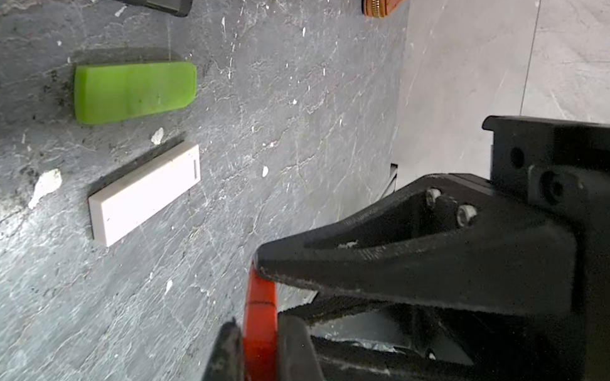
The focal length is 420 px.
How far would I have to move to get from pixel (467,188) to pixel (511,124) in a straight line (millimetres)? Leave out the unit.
24

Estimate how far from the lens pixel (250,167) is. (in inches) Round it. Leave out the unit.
10

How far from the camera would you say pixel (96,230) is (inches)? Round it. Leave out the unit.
6

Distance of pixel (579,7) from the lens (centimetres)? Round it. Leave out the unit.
62

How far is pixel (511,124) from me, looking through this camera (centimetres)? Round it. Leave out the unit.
14

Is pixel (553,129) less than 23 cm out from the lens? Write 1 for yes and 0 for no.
1

